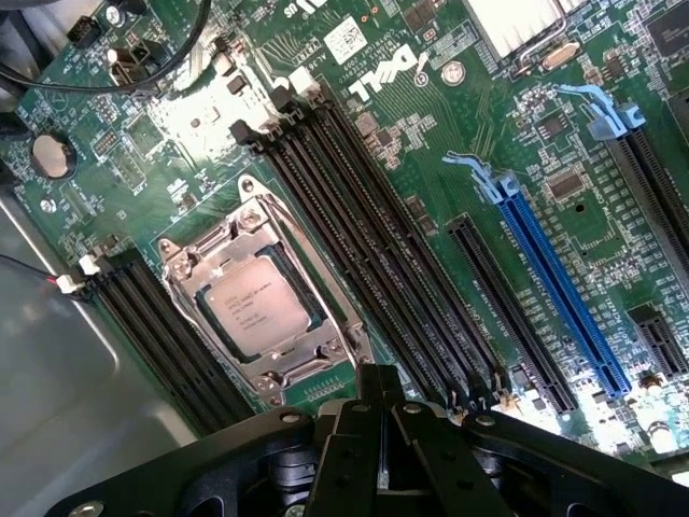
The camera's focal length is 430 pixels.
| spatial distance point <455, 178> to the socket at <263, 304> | 10.0 centimeters |
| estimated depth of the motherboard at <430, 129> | 16.0 centimeters |
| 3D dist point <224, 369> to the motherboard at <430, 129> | 15.8 centimeters |
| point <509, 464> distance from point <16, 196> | 26.0 centimeters |
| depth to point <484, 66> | 14.8 centimeters |
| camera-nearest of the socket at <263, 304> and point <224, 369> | The socket at <263, 304> |
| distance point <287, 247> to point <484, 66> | 10.4 centimeters |
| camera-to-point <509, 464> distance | 9.6 centimeters |
